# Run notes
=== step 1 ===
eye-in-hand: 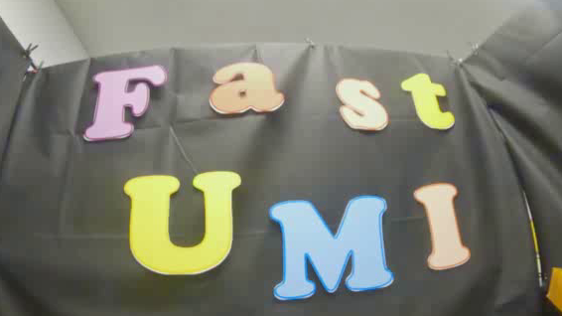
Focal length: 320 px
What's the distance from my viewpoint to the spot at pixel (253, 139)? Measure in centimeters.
103.0

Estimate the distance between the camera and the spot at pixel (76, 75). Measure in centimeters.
111.8

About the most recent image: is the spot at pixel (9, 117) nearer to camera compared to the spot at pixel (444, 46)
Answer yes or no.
yes

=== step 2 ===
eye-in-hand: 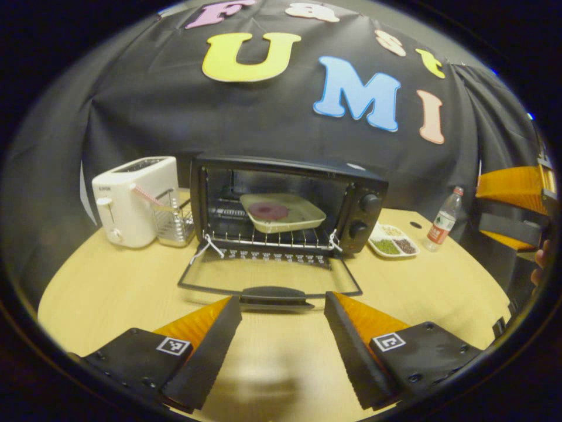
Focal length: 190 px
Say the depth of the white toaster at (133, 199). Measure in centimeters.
27.0

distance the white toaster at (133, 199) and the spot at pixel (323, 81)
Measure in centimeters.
66.9

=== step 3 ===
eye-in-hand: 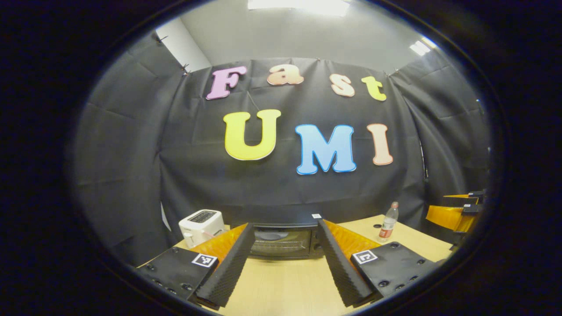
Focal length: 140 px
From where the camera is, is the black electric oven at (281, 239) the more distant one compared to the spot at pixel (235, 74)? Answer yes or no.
no

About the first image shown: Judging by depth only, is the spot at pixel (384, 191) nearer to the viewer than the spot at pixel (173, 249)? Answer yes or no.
no

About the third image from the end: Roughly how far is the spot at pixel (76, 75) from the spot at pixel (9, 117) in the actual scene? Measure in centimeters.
35.8

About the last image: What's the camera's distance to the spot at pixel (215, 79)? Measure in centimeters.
84.7

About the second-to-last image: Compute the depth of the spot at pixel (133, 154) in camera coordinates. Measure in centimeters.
50.6

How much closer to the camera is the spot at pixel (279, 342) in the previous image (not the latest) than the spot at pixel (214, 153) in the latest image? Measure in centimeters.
57.5

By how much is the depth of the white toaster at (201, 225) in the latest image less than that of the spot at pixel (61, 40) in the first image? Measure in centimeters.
151.3

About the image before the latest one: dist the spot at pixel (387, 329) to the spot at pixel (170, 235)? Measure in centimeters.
41.1

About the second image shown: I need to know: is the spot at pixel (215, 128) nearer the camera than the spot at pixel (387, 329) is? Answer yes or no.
no

